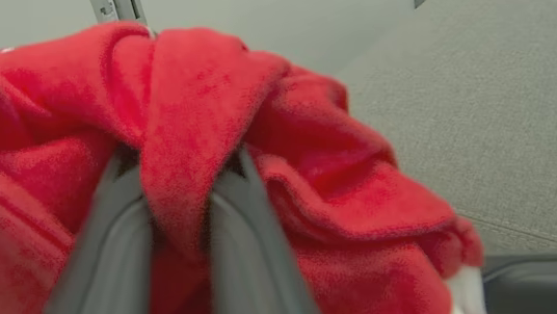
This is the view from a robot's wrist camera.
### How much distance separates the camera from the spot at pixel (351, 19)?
approx. 44.2 in

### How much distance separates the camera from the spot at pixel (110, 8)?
approx. 25.5 in

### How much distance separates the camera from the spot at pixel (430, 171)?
approx. 18.6 in

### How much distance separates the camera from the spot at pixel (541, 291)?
approx. 5.2 in

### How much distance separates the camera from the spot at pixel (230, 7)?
approx. 32.5 in

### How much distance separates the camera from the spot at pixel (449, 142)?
approx. 19.2 in

